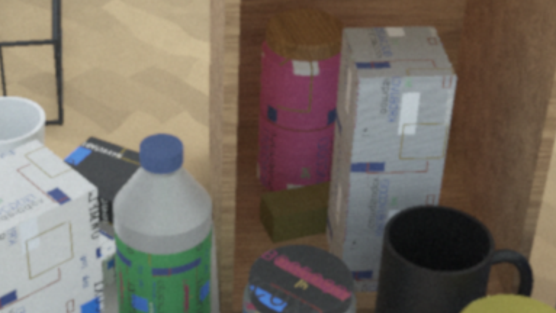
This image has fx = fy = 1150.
What's the camera depth reading for pixel (80, 167)?

99.2 centimetres

What's nearer the camera in this picture, pixel (452, 154) or the box at (16, 289)?

the box at (16, 289)

Compare pixel (187, 100) with pixel (298, 26): which one is closer to the camera?

pixel (298, 26)

Distance of pixel (476, 209) from the lens?

98.3 centimetres

Compute the depth of pixel (3, 131) in camera coordinates.

94.6 centimetres

Give the depth of pixel (257, 76) relative to the camera.

102.6 centimetres

